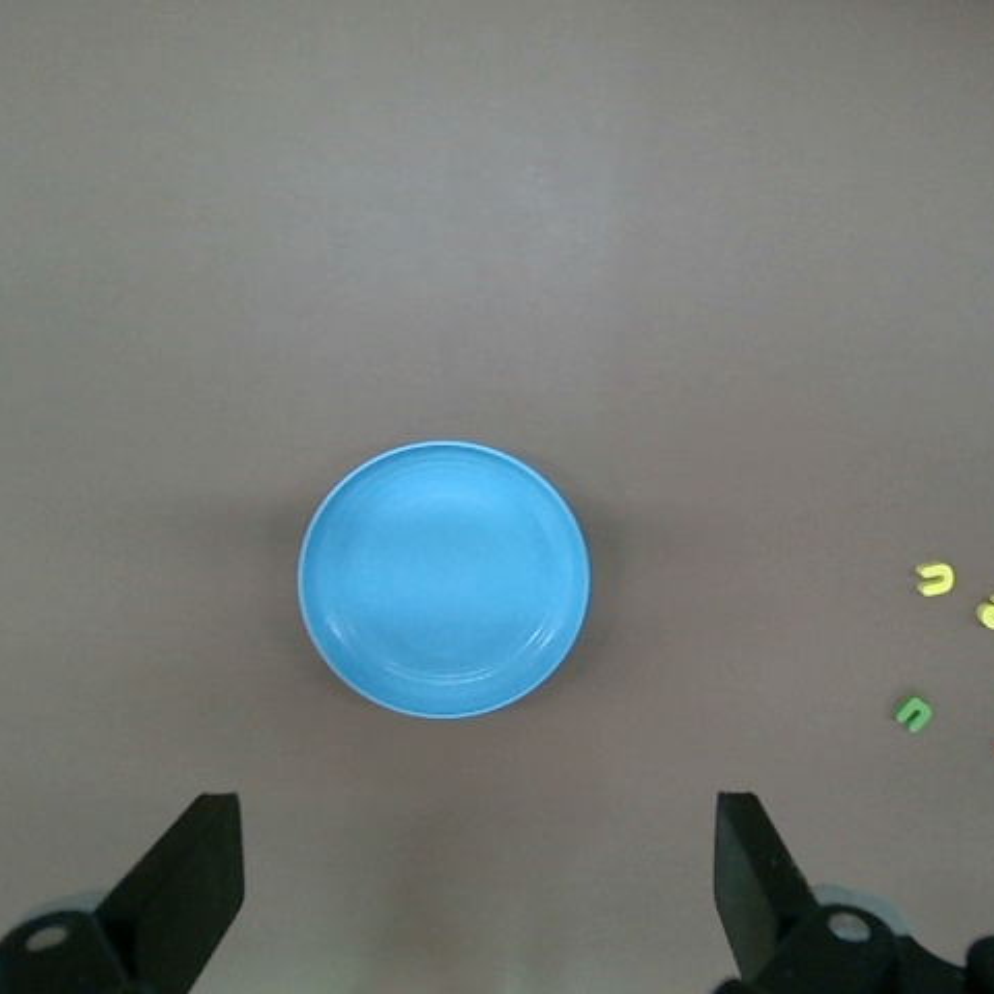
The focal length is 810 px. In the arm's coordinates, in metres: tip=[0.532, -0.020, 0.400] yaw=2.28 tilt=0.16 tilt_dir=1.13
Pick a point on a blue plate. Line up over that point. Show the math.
Blue plate: pixel (446, 568)
Going straight down, the gripper lands at: (479, 465)
Offset right in the picture ≈ -0.026 m
Offset up in the picture ≈ -0.074 m
Picture right, in the arm's axes = (cos(yaw), sin(yaw)) = (cos(2.28), sin(2.28)) = (-0.651, 0.759)
Picture up, in the arm's axes = (-sin(yaw), cos(yaw)) = (-0.759, -0.651)
Move = offset right · picture right + offset up · picture up = -0.026 · (-0.651, 0.759) + (-0.074) · (-0.759, -0.651) = (0.073, 0.028) m
New position = tip + move = (0.532, -0.020) + (0.073, 0.028) = (0.605, 0.008) m
Distance to move = √(0.073² + 0.028²) = 0.078 m
Lined up already (within 0.02 m)? 0.078 ≥ 0.02, so no
